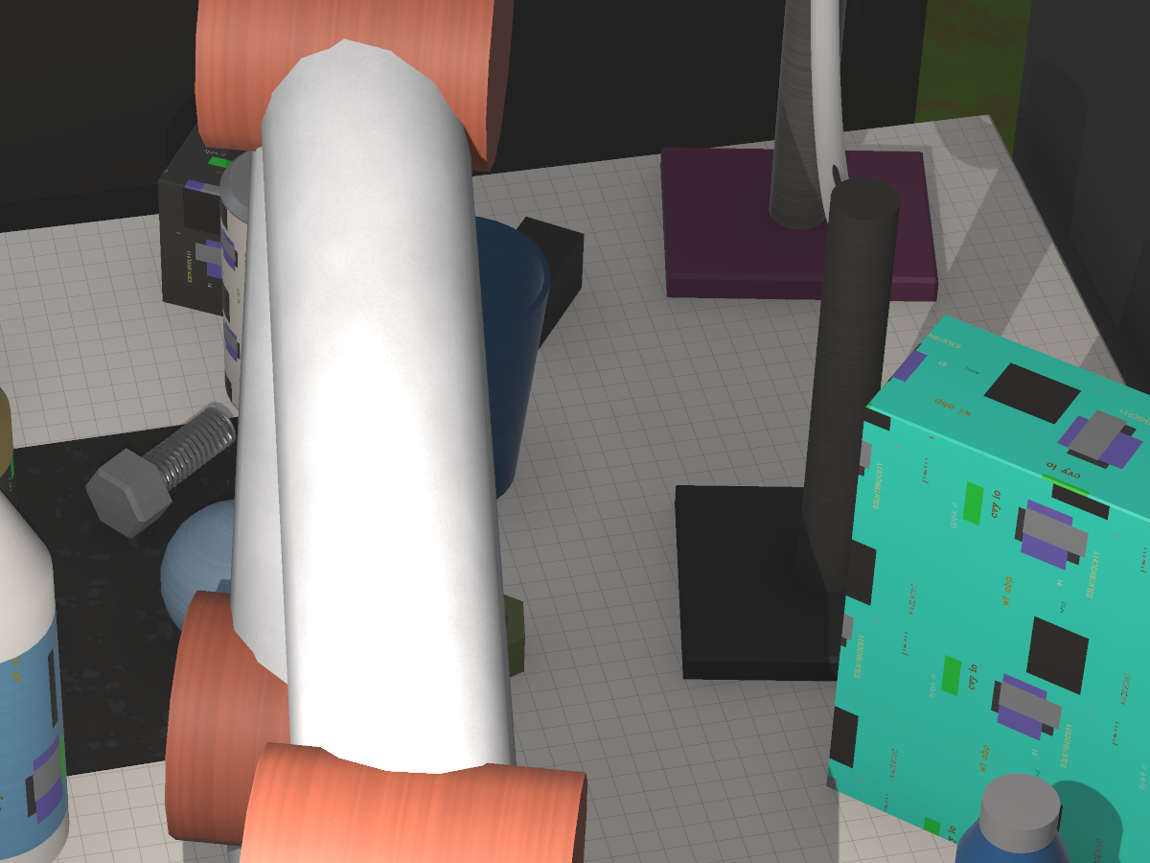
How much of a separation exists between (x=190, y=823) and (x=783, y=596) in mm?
389

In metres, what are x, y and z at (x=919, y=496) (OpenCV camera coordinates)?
(0.134, 0.025, 1.660)

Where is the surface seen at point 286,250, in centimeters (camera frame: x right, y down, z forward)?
(-9.6, -6.0, 141.9)

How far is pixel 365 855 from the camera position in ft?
4.225

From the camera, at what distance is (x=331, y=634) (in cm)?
134.1

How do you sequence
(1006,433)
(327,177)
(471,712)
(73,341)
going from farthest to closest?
(73,341) > (1006,433) > (327,177) > (471,712)

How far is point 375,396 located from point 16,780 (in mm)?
386

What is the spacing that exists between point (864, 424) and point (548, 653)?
0.246 m

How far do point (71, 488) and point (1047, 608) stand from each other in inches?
18.93

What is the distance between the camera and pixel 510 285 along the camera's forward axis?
6.210ft

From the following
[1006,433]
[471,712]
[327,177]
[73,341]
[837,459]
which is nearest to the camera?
[471,712]

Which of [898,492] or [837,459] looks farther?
[837,459]

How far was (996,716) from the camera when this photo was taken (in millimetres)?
1708

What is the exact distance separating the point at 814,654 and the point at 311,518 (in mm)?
501

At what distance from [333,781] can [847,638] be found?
462 mm

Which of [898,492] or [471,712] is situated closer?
[471,712]

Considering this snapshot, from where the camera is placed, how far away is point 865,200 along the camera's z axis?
172.8 centimetres

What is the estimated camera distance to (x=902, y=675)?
1.724 metres

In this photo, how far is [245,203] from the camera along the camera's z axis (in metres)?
1.870

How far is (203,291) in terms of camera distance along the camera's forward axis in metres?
1.996

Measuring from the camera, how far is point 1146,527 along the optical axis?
5.270 feet

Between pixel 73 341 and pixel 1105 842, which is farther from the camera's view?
pixel 73 341

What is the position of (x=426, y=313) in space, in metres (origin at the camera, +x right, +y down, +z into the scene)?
(-0.048, -0.039, 1.395)
